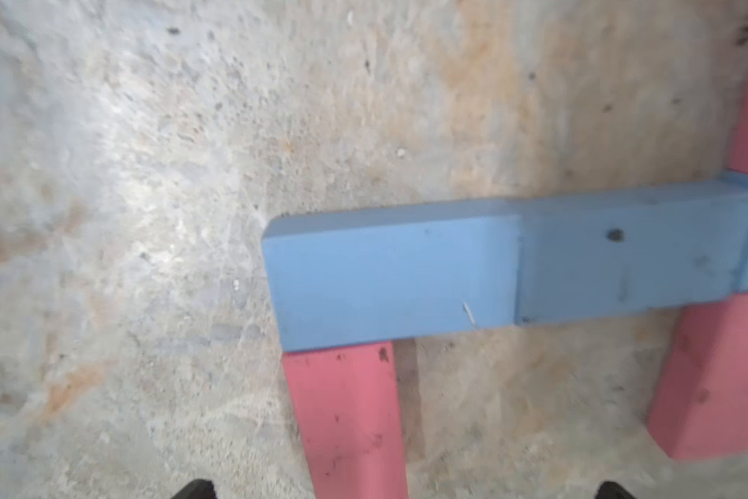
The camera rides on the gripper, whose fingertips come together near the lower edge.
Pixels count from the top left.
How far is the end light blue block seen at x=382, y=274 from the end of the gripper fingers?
Roughly 5.1 cm.
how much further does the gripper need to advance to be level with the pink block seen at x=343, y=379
Roughly 1.9 cm.
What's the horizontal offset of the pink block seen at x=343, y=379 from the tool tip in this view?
Left 1.6 cm.
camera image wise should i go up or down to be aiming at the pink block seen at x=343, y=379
Up.
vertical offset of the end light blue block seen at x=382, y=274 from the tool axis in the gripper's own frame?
Up 4.6 cm.
